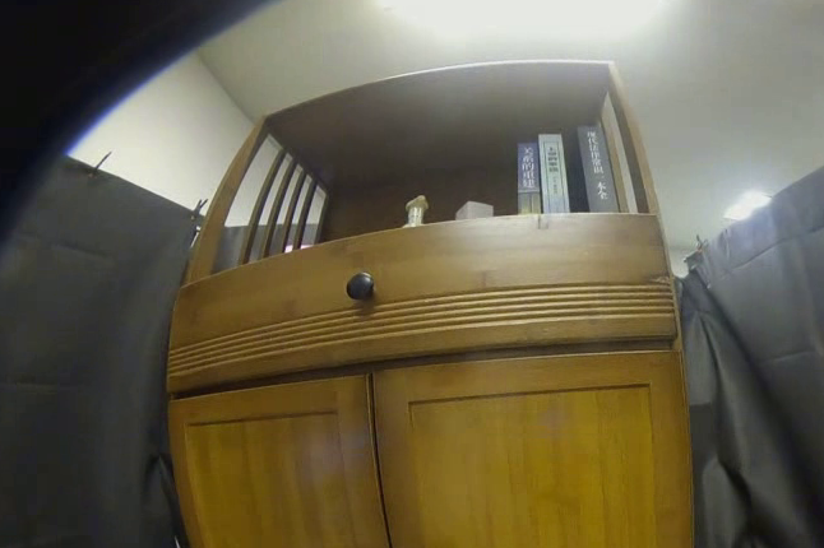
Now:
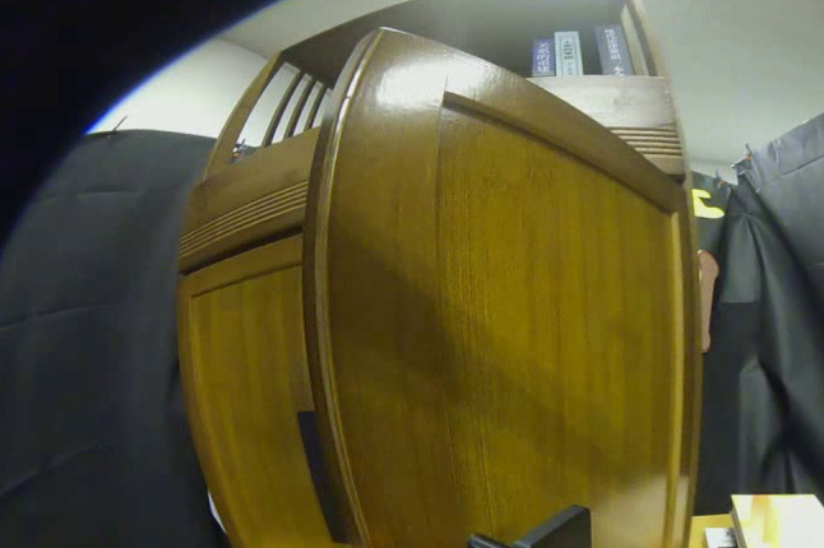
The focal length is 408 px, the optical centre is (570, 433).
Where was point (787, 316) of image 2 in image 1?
[743, 414]
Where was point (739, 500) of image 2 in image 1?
out of view
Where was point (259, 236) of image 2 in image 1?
[261, 373]
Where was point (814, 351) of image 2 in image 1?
[771, 444]
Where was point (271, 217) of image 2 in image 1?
[272, 353]
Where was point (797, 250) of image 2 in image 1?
[749, 347]
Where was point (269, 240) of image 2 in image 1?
[273, 381]
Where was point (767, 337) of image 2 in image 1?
[725, 436]
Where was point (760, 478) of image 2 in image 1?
out of view
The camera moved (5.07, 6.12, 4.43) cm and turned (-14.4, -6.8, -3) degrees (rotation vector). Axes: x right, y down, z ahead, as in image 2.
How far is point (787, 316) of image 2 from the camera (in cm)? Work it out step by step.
Same point in image 1: (743, 414)
Lens distortion: too large to triangulate
Depth: about 103.4 cm
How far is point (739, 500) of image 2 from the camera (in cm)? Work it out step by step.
Same point in image 1: out of view, so can't triangulate
Depth: about 67.5 cm
